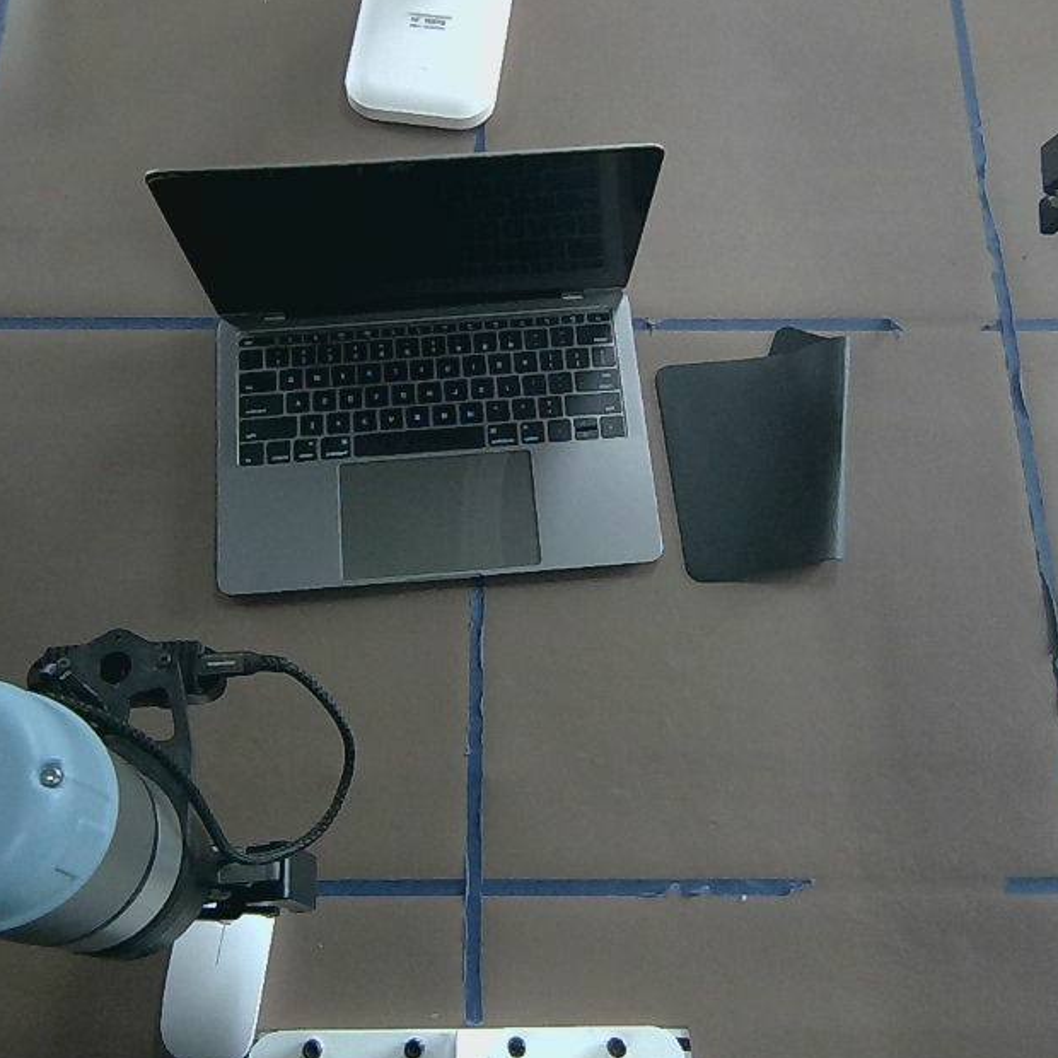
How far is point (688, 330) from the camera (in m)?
0.896
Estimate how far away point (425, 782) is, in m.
0.783
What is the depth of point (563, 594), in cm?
82.5
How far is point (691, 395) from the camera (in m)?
0.880
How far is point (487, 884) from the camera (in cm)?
75.8
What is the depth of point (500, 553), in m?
0.825
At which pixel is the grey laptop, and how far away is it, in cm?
(471, 328), 88.9 cm
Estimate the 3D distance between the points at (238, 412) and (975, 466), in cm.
53.3
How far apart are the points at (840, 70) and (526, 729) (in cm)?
59.7
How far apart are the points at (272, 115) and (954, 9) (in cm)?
57.9
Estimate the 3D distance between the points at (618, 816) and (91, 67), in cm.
72.0
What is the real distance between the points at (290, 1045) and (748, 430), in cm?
50.2
